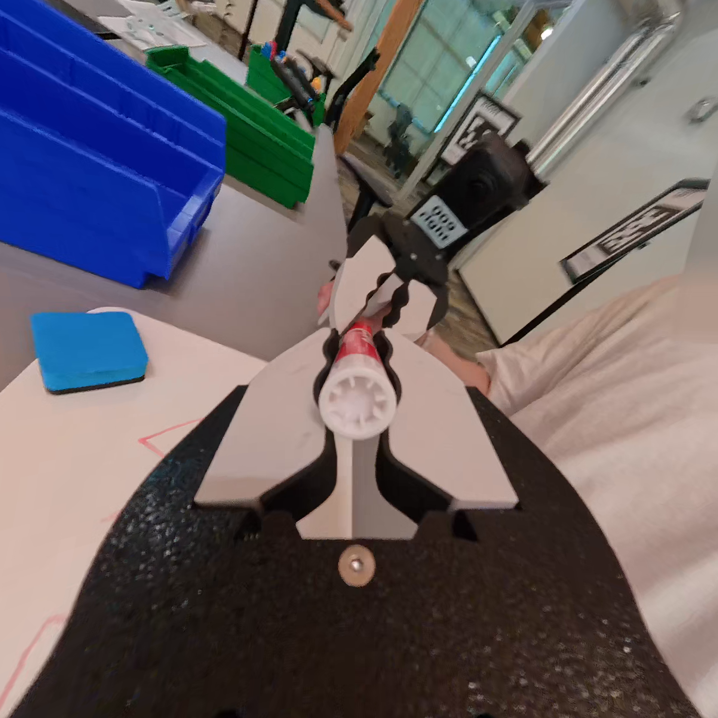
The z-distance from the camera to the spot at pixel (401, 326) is 18.8 cm.
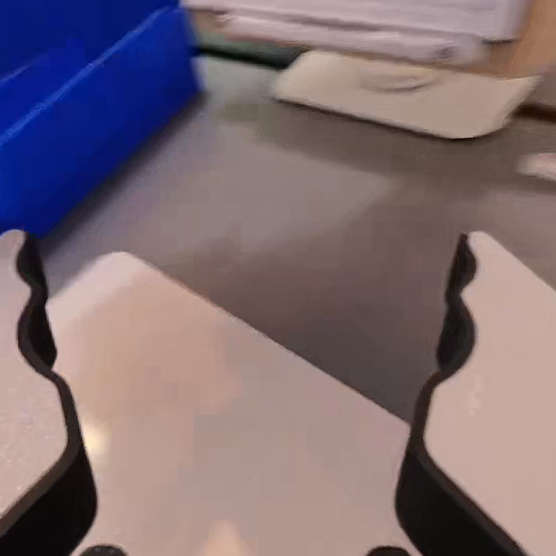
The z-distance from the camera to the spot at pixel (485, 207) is 41.0 cm.
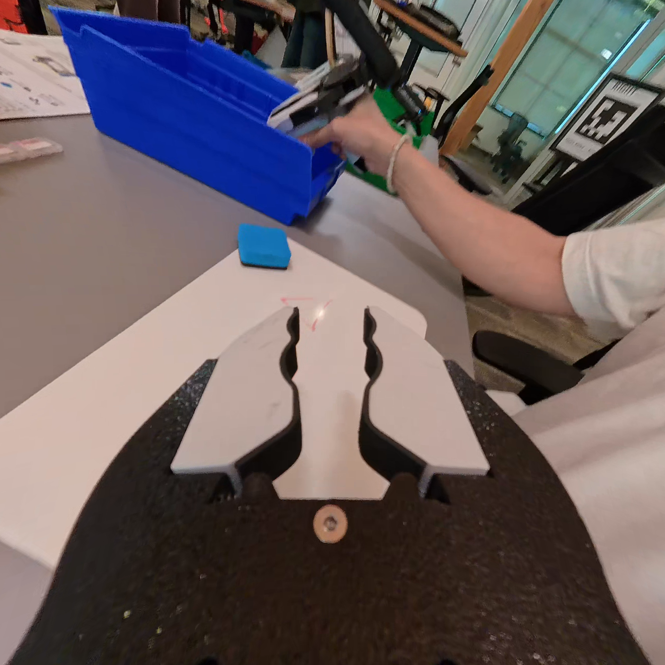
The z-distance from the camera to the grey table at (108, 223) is 26.4 cm.
